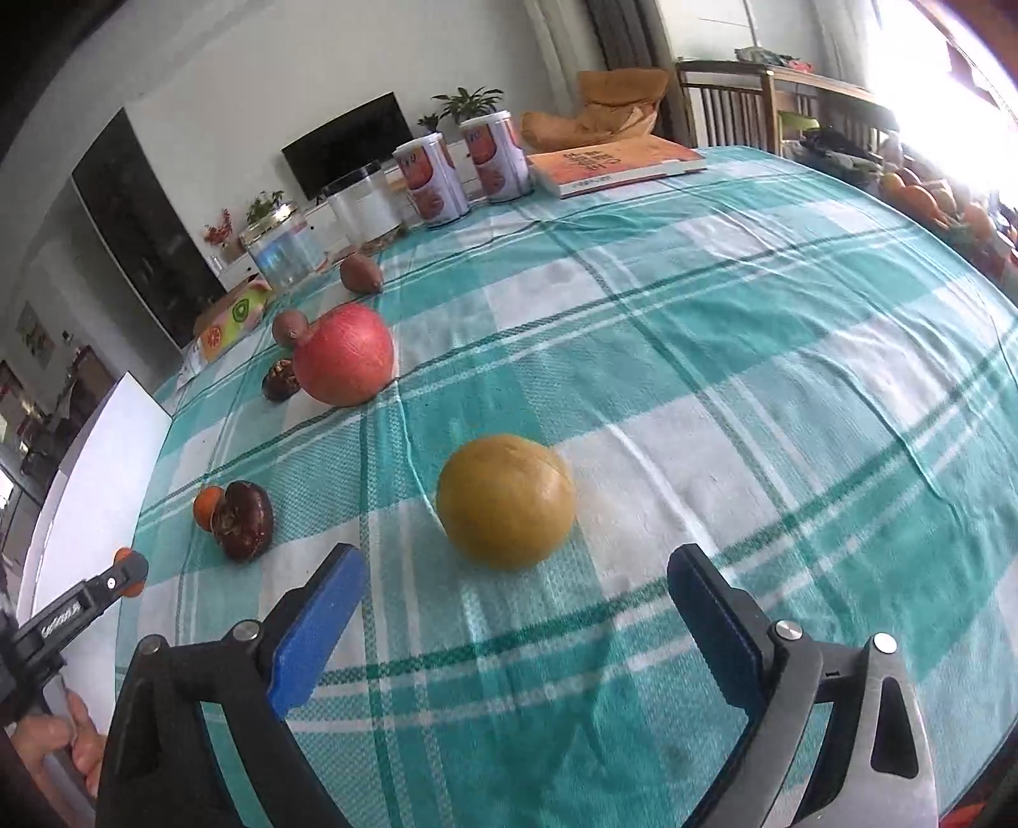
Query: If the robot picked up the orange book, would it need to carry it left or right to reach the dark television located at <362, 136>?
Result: Left
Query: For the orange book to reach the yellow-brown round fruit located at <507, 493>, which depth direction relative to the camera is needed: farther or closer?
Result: Closer
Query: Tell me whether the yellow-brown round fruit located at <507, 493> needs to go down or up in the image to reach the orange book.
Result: Up
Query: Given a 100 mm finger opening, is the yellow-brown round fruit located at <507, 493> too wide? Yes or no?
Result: No
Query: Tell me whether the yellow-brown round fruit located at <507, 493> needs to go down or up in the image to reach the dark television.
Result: Up
